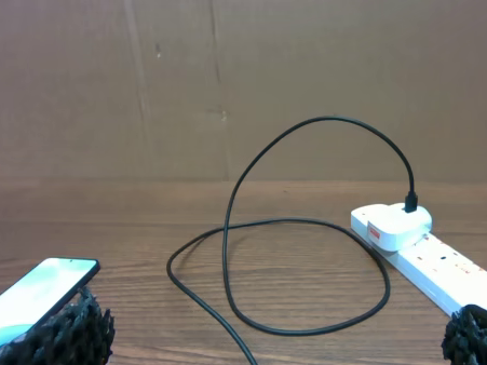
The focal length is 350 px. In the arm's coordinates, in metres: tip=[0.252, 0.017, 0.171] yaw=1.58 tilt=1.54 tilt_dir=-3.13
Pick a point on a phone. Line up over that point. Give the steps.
Phone: pixel (35, 298)
Where the gripper would land: below the picture
Gap right in the picture ≈ -0.272 m
Gap up in the picture ≈ 0.206 m
Picture right, in the arm's axes = (cos(yaw), sin(yaw)) = (cos(1.58), sin(1.58)) = (-0.009, 1.000)
Picture up, in the arm's axes = (-sin(yaw), cos(yaw)) = (-1.000, -0.009)
Move = gap right · picture right + gap up · picture up = -0.272 · (-0.009, 1.000) + 0.206 · (-1.000, -0.009) = (-0.204, -0.274) m
New position = tip + move = (0.252, 0.017) + (-0.204, -0.274) = (0.048, -0.257) m
Distance to move = √((-0.204)² + (-0.274)²) = 0.342 m
Already lined up (within 0.02 m)? 0.342 ≥ 0.02, so no
